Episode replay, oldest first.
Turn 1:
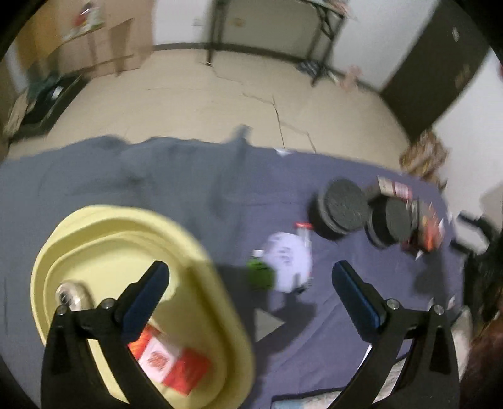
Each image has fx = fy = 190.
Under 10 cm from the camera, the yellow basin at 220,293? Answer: no
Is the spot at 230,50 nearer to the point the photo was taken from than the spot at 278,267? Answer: no
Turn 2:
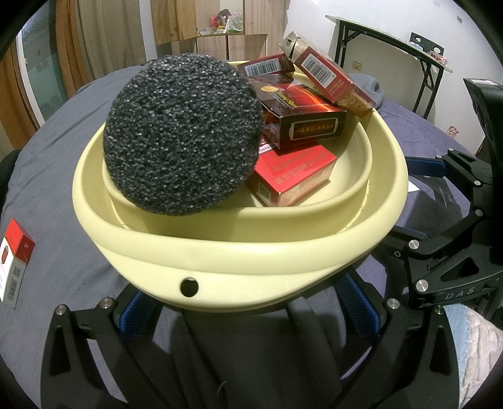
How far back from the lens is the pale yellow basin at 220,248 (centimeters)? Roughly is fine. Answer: approx. 6 cm
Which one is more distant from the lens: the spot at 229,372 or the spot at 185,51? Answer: the spot at 185,51
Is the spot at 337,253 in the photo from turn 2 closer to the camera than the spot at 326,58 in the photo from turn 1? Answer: yes
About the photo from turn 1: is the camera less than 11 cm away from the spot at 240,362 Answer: no
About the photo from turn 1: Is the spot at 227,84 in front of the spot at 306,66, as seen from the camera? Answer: yes
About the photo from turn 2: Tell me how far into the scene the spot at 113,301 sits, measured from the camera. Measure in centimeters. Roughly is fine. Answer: approx. 6 cm
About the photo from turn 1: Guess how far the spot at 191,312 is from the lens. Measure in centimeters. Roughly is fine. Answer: approx. 17 cm
